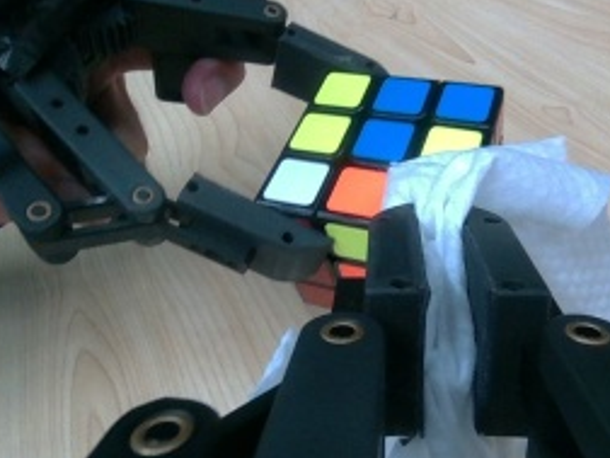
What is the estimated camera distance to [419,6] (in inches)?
15.38

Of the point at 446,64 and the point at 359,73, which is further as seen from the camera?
the point at 446,64

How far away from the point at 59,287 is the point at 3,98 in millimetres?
195

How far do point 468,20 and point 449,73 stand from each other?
6.1 centimetres

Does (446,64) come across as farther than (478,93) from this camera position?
Yes

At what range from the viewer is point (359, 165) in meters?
0.14

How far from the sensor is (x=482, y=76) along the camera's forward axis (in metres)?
0.32

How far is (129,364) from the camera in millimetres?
269

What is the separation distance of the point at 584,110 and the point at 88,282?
29.4 cm

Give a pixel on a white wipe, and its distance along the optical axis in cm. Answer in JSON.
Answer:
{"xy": [550, 236], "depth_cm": 10.6}

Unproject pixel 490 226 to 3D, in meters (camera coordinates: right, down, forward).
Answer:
(0.032, 0.000, 0.088)

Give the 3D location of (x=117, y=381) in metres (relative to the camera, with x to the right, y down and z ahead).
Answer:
(-0.087, 0.072, 0.265)

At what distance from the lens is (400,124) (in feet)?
0.47

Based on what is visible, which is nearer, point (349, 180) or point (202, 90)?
point (349, 180)

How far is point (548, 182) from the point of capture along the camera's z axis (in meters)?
0.10

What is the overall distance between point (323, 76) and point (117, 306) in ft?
0.61

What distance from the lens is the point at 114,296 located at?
0.30 meters

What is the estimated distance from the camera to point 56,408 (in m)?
0.27
